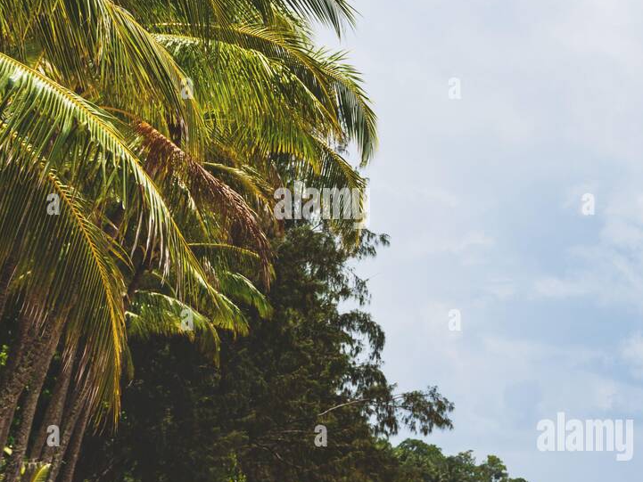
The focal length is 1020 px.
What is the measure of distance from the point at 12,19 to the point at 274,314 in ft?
57.5

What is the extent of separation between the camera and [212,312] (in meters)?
21.1

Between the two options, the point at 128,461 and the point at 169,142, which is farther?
the point at 128,461

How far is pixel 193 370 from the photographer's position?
2323cm

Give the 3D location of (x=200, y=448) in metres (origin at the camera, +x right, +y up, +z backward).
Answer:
(-2.70, -4.63, -22.66)

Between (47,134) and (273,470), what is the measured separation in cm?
2006

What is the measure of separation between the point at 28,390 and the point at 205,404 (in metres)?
5.28

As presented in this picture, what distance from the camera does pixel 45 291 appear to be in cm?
807

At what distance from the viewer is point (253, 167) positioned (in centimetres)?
1902

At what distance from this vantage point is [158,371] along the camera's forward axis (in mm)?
23186

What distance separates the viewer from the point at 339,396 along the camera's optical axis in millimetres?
30300

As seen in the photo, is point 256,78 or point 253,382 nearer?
point 256,78

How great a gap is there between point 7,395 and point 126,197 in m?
6.88

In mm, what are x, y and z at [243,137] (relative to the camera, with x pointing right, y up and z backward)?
(-1086, 1445, -14252)

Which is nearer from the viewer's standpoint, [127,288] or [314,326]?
[127,288]

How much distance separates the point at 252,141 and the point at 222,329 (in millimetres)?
11333

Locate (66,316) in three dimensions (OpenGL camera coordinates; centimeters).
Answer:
(-206, -61, -821)

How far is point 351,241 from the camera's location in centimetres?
1809

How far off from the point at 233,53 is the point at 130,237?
21.7 ft

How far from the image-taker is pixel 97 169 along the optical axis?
8.65 meters

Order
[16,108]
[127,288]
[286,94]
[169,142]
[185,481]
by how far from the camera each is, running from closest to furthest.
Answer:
[16,108], [169,142], [286,94], [127,288], [185,481]

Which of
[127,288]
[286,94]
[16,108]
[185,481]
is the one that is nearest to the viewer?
[16,108]

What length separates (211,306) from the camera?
20.7 m
